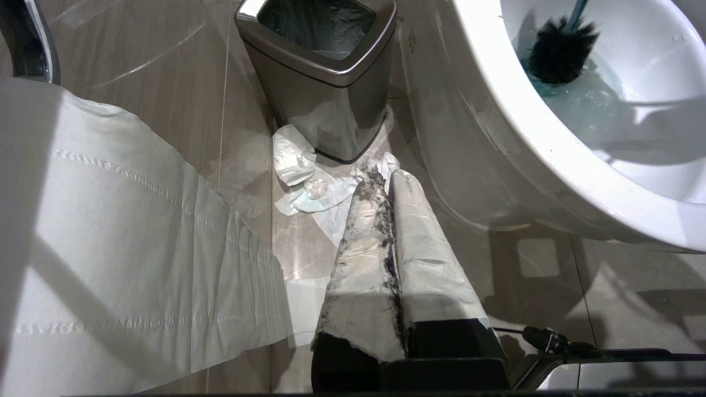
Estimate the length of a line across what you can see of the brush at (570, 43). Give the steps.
Physical size ≈ 8.1 cm
Edges: (540, 29), (589, 52)
Apparent size = √((589 - 540)² + (52 - 29)²) = 54 px
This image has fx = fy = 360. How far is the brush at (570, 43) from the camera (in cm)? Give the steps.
Distance = focal length · physical size / apparent size = 360 · 8.1 / 54 = 54.0 cm
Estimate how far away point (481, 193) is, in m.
0.675
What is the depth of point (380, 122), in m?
0.814
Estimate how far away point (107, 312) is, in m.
0.118
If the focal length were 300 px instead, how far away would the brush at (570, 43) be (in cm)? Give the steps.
Distance = focal length · physical size / apparent size = 300 · 8.1 / 54 = 45.0 cm
